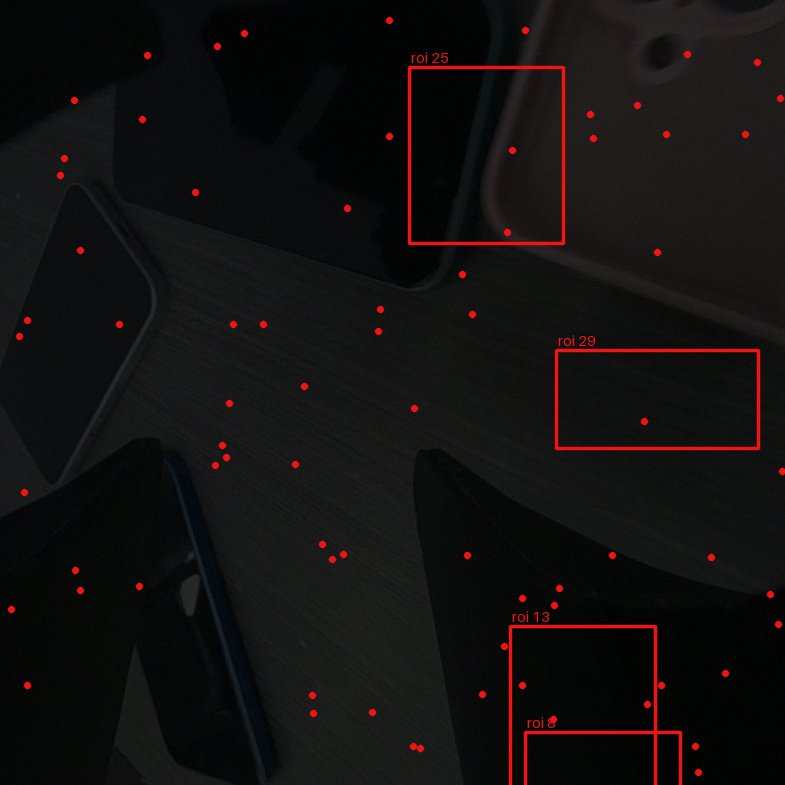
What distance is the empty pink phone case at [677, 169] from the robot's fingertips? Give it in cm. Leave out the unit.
10.3
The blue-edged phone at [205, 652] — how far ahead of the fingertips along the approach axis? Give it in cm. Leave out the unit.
0.6
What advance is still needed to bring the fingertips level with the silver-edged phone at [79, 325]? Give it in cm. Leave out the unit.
11.9
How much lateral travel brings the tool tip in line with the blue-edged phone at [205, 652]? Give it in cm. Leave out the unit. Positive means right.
-3.5
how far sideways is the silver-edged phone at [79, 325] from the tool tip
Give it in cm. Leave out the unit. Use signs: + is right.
-9.3
